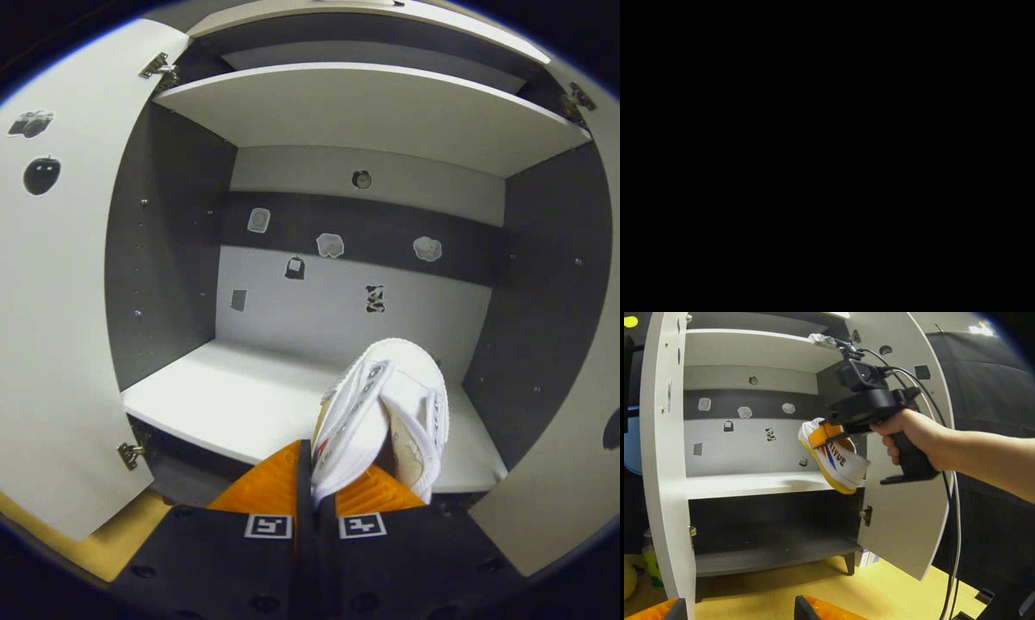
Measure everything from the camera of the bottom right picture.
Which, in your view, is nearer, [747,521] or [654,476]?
[654,476]

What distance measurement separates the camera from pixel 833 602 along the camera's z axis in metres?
0.47

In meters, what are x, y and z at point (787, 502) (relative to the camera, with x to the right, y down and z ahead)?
(-0.144, 0.145, 0.752)

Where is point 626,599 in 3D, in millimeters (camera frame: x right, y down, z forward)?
(-442, 365, 255)

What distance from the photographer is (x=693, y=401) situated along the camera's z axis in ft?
1.92

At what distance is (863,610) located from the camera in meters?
0.45

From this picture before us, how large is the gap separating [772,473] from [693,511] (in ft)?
0.98

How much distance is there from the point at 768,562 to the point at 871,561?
41.6cm

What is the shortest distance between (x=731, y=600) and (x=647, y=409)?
50.6 cm

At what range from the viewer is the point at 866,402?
0.923 ft

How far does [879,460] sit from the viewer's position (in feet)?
1.84

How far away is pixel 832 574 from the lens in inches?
23.75

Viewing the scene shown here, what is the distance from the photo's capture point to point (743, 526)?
24.57 inches

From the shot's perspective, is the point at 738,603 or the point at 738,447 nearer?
the point at 738,603

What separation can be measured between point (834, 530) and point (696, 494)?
0.45 m

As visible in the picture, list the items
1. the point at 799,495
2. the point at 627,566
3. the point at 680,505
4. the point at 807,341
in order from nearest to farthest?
the point at 680,505
the point at 627,566
the point at 807,341
the point at 799,495

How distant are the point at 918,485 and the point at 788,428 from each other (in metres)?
0.50

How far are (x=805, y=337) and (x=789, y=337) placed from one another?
0.30 meters

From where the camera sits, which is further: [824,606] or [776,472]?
[776,472]

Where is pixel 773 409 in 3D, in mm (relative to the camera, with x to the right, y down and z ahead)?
(-181, -230, 735)

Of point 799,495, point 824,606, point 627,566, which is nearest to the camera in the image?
point 824,606

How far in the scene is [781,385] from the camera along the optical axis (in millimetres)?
749

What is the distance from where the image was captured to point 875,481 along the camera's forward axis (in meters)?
0.57
